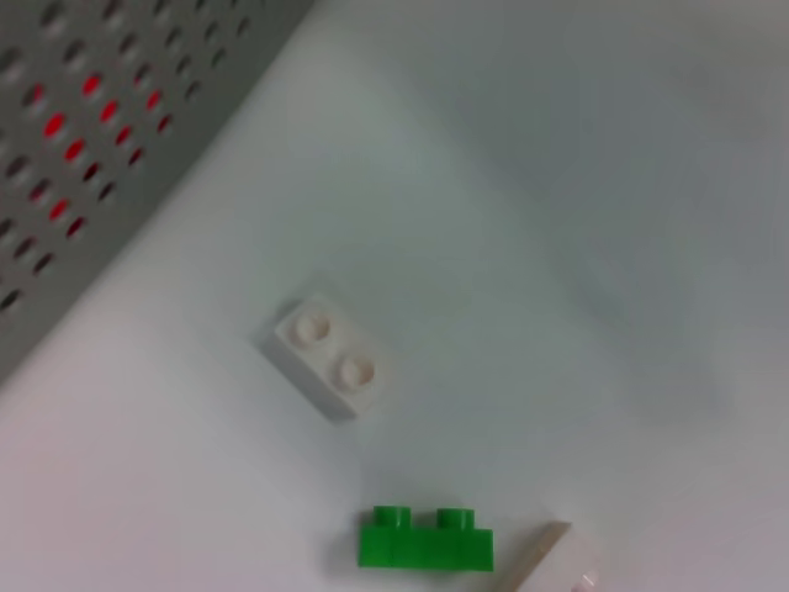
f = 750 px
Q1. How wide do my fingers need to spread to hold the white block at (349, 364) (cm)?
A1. 2.1 centimetres.

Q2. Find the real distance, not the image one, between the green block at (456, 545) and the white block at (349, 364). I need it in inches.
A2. 2.0 inches.

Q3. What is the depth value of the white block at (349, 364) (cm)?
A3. 19.1 centimetres.

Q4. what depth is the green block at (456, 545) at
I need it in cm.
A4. 17.9 centimetres.

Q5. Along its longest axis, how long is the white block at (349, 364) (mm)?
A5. 31 millimetres.

